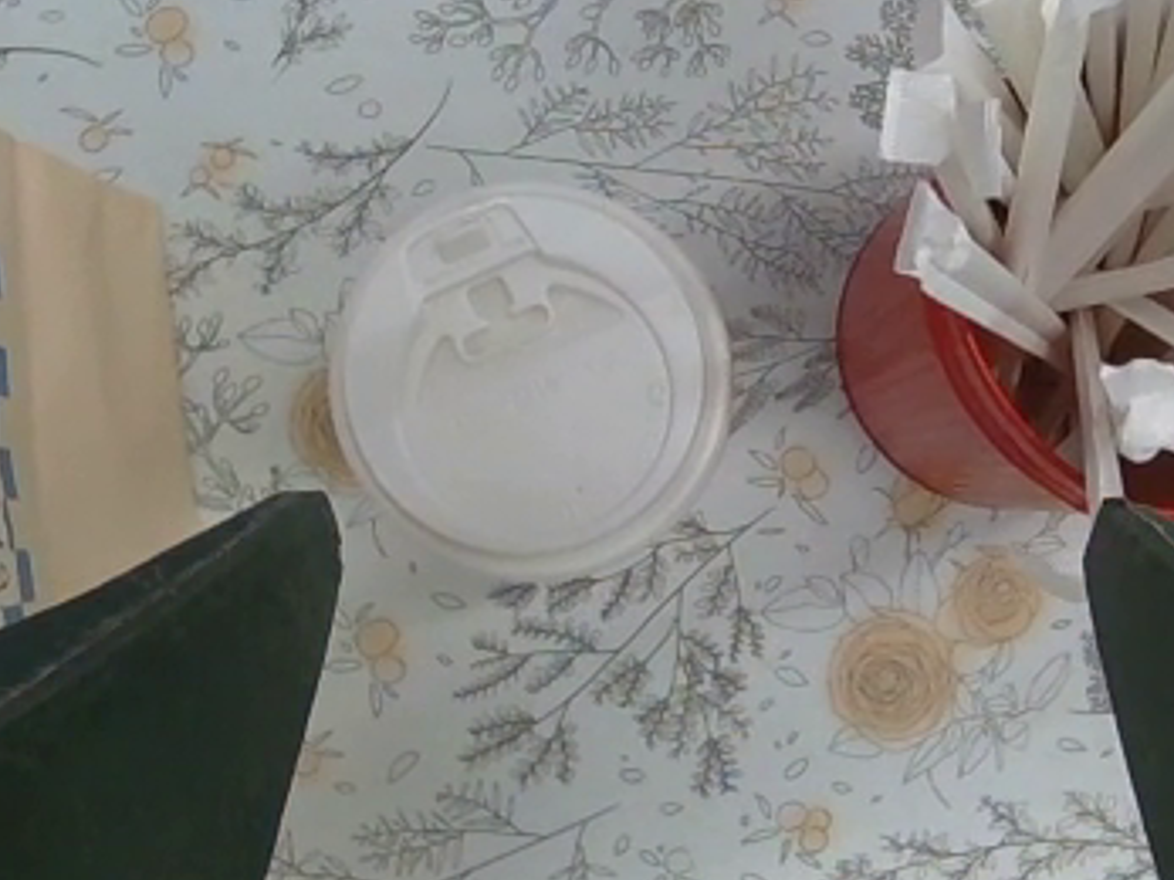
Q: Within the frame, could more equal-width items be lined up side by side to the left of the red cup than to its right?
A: Yes
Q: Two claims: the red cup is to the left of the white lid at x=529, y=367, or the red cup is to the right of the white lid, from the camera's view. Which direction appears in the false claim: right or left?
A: Left
